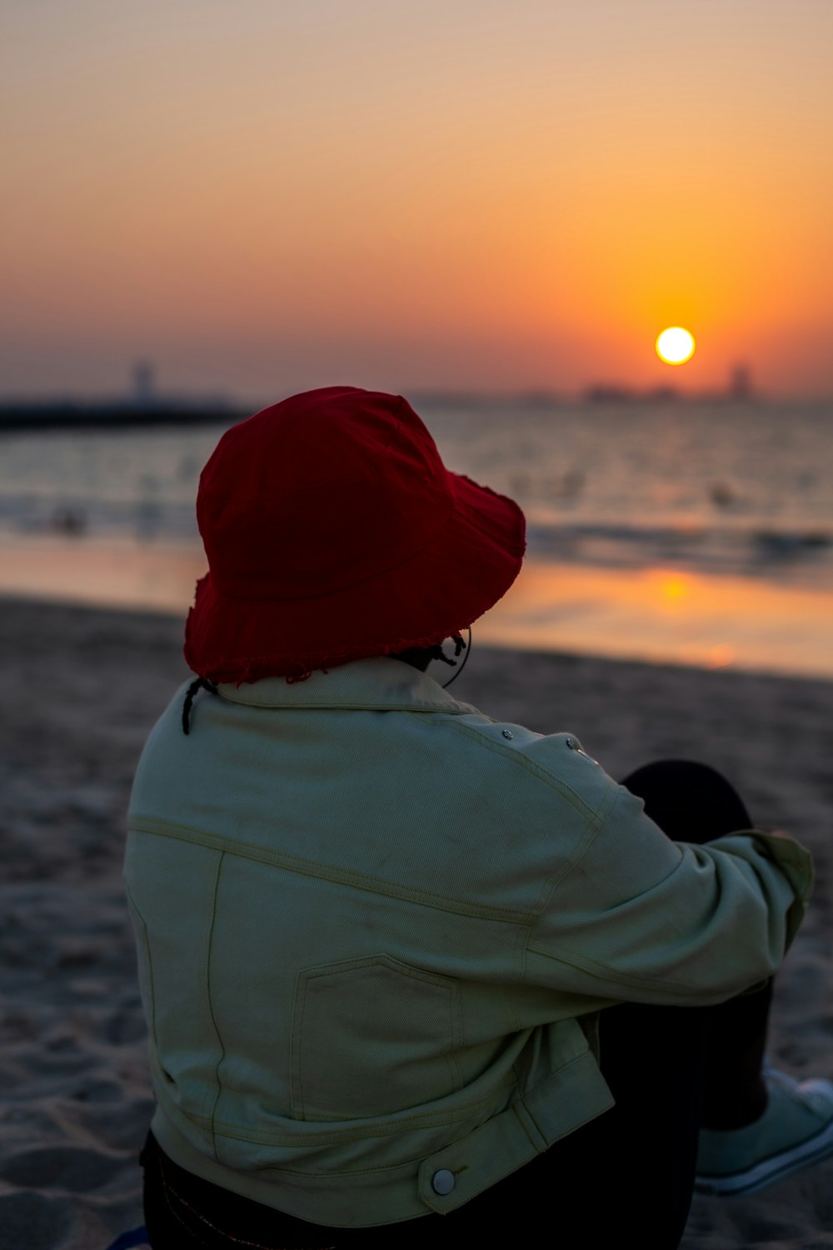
**Question:** Can you measure the light green denim jacket at column 405, row 937 to the jacket collar at column 352, row 690? Tell me briefly.
**Answer:** About 0.7 feet, straight-line.

**Question:** How far away does the light green denim jacket sit from the point where this was shot? Tell me briefly.
**Answer:** It's roughly 5.3 feet from the lens.

**Question:** So how far is point column 568, row 853 from the red bucket hat at column 340, row 539? Tell me briefly.
**Answer:** Roughly 1.1 feet.

**Question:** Quick one: depth of the red bucket hat? Tell me briefly.
**Answer:** Around 5.3 feet.

